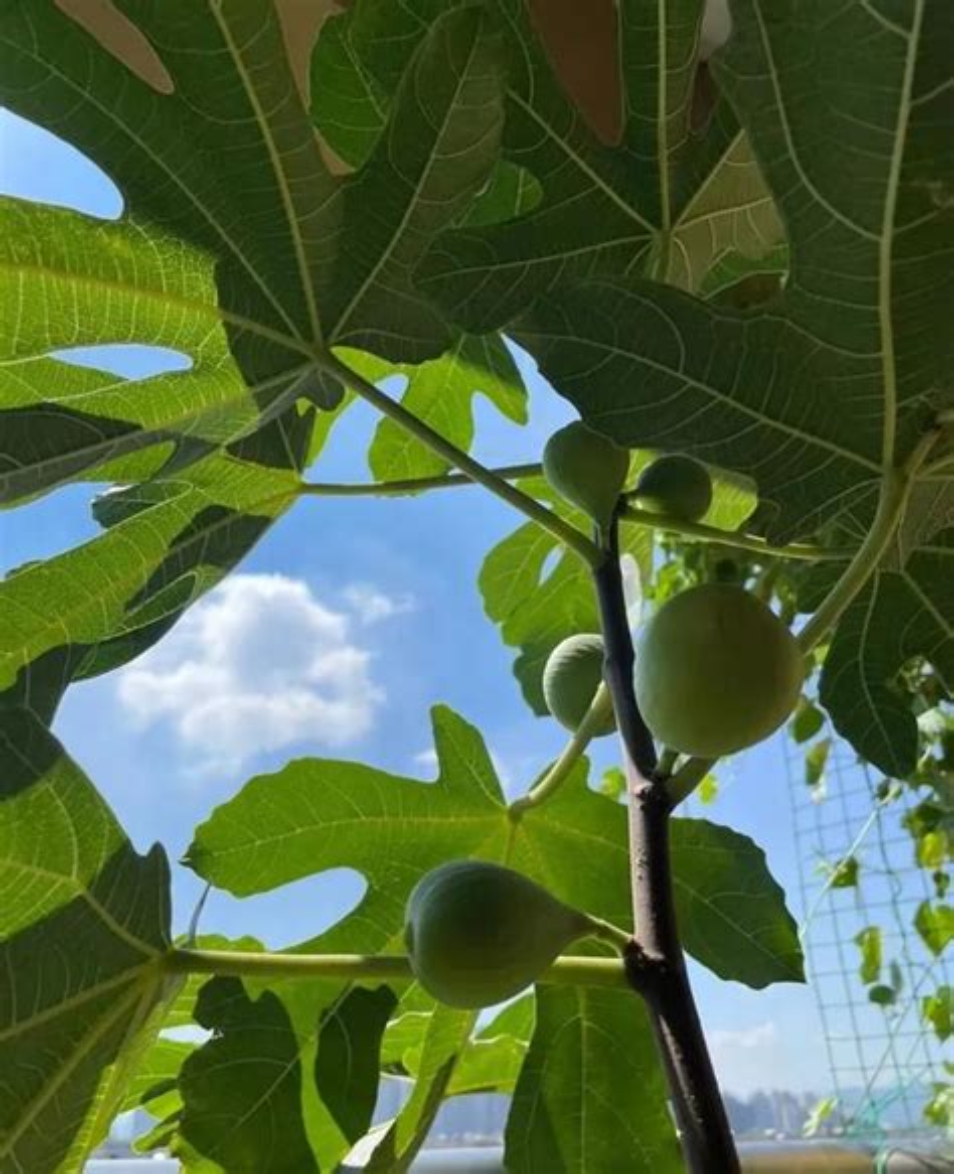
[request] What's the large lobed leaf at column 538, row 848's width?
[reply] About 195 millimetres.
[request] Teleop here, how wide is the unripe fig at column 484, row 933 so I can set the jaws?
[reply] About 36 millimetres.
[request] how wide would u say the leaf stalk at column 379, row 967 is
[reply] About 6 millimetres.
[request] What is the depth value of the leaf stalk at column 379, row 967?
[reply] About 564 millimetres.
